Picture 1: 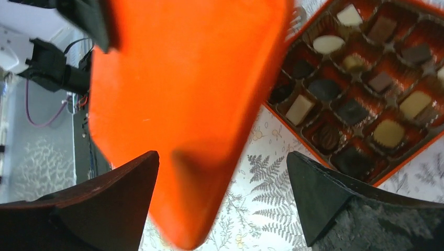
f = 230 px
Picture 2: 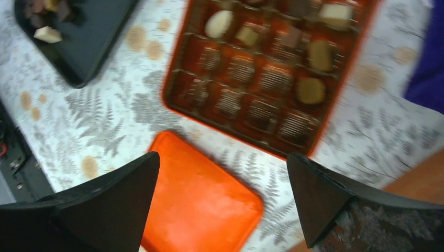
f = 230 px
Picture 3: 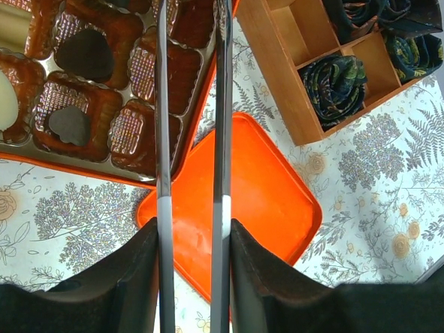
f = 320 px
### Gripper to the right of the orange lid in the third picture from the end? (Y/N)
Y.

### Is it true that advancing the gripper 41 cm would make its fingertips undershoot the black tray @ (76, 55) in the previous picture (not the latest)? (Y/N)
N.

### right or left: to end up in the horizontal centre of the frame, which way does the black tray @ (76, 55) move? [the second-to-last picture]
Right.

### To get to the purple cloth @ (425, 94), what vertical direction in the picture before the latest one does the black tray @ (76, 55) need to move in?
Down.

